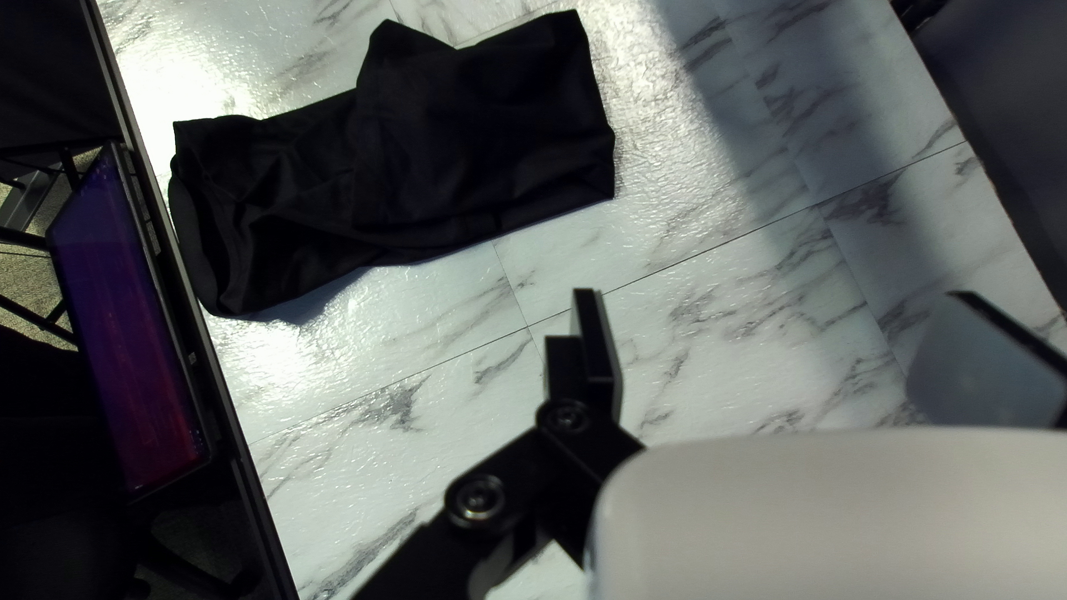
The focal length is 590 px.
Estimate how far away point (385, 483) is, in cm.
57.2
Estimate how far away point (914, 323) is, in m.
0.550
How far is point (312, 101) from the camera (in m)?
0.625
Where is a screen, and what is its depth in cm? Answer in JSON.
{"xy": [129, 333], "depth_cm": 61.7}
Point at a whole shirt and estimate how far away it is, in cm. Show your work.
Pixel: (479, 144)
Endpoints: (171, 211), (595, 83)
Size in pixels = √((595 - 171)² + (211 - 83)²) = 443 px
True size ≈ 44.2 cm
Distance from the camera = focal length × true size / size in pixels = 590 × 44.2 / 443 = 58.9 cm
